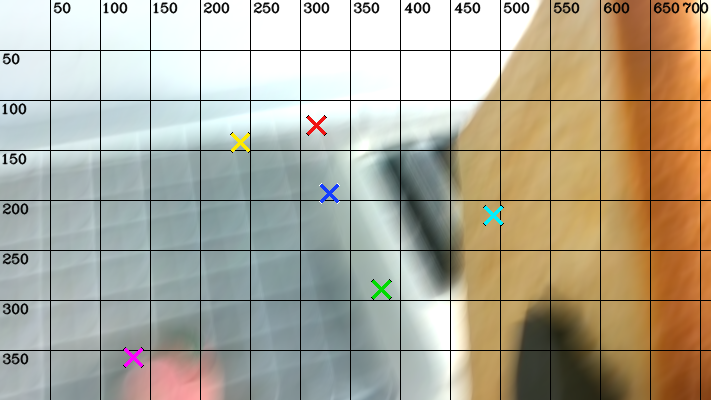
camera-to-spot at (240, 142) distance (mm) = 670
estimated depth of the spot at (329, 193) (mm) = 536
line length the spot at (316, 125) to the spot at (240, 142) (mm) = 91
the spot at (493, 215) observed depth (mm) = 159
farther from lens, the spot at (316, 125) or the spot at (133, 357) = spot at (316, 125)
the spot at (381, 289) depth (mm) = 458
